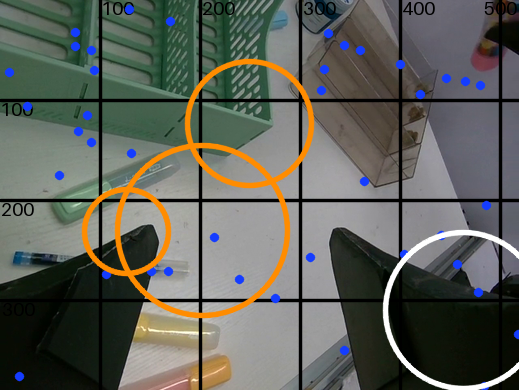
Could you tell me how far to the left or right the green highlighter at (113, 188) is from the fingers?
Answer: 119 millimeters left.
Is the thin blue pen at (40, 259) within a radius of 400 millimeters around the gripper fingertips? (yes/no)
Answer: Yes.
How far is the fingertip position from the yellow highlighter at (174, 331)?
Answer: 181 millimeters.
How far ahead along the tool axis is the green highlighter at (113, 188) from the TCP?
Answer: 102 millimeters.
